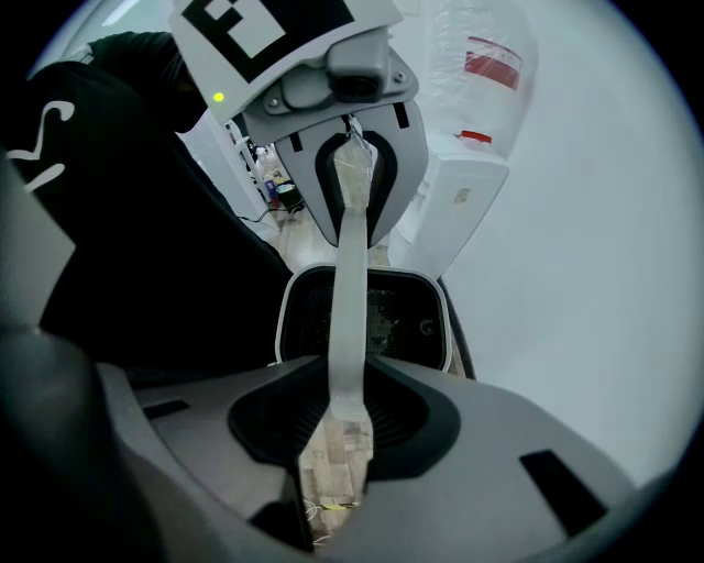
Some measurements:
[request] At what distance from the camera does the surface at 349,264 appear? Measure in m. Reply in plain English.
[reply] The camera is separated from the surface at 349,264 by 0.112 meters.
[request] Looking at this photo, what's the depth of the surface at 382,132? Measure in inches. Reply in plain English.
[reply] The surface at 382,132 sits 3.1 inches from the camera.
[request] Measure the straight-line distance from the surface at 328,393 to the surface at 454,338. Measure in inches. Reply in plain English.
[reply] The real-world distance between the surface at 328,393 and the surface at 454,338 is approximately 43.6 inches.
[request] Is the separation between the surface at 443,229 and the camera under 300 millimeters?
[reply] No.
